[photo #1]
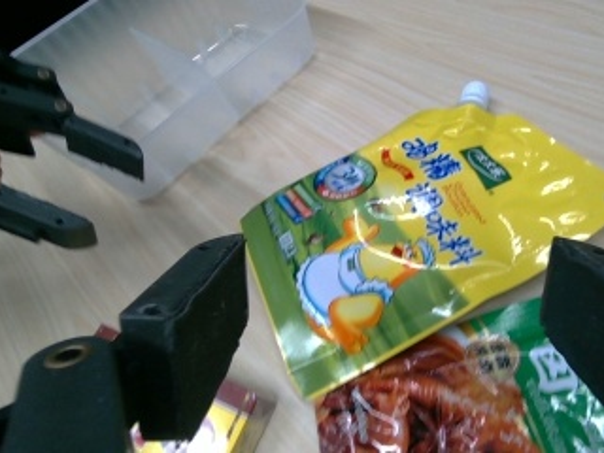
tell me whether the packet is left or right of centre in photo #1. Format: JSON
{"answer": "right"}
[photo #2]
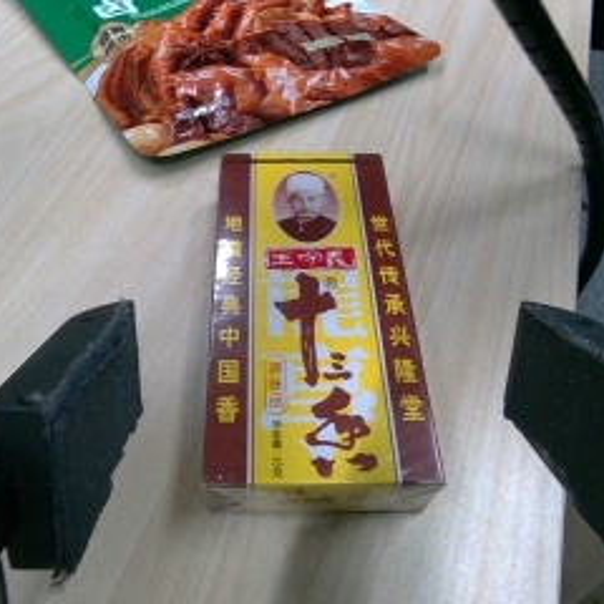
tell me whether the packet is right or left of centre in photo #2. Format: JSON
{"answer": "left"}
